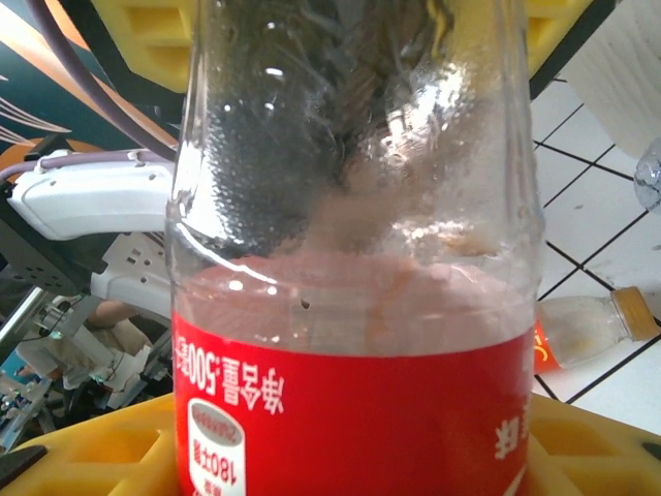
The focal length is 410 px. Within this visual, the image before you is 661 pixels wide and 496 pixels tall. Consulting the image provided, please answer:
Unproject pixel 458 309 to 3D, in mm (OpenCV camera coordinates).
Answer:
(16, 7, 50)

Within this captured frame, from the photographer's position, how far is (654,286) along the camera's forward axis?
335 mm

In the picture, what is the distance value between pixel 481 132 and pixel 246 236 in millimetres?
34

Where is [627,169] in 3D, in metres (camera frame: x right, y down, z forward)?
(0.310, -0.086, 0.421)

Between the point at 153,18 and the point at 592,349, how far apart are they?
1.185 ft

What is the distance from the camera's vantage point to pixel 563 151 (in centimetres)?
50.6

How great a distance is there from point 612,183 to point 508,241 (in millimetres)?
463

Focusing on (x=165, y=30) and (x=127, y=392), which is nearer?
(x=165, y=30)

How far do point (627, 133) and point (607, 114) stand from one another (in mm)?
30

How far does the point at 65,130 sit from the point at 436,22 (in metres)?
0.722

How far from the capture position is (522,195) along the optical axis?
0.059m

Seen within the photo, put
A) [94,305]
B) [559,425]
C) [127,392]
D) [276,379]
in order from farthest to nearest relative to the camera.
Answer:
[127,392] > [94,305] > [559,425] > [276,379]

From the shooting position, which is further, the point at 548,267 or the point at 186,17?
the point at 548,267

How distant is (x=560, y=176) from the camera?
19.14 inches

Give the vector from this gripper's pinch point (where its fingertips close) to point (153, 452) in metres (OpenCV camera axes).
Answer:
(-0.029, -0.004, -0.031)

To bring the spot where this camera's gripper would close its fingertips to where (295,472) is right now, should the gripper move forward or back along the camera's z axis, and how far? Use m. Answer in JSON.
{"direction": "back", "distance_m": 0.047}

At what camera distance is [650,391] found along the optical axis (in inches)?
11.65

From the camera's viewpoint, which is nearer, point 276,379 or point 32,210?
point 276,379

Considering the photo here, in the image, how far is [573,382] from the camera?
1.109ft

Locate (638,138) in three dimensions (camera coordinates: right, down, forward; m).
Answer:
(0.293, -0.108, 0.383)

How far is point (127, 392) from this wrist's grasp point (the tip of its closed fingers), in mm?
1338

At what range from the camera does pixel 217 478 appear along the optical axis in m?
0.049

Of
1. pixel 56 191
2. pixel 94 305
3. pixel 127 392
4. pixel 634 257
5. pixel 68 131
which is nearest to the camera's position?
pixel 56 191

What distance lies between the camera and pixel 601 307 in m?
0.318

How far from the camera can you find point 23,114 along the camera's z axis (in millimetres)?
596

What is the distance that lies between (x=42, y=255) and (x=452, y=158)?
0.382 metres

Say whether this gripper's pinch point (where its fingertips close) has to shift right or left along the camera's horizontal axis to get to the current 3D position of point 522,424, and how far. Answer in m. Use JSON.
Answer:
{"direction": "right", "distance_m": 0.024}
